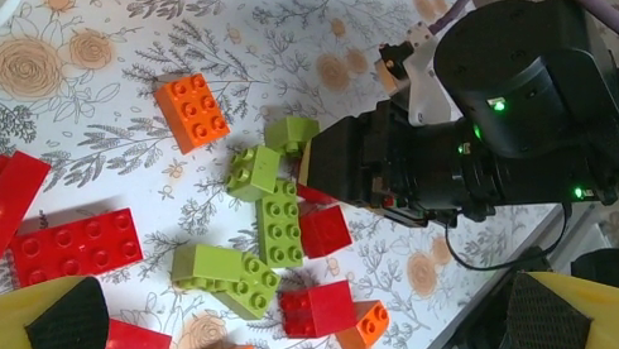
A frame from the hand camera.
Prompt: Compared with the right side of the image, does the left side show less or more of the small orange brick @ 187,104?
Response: More

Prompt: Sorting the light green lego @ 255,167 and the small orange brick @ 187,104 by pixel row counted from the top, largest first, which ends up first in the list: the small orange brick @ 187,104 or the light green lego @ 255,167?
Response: The light green lego

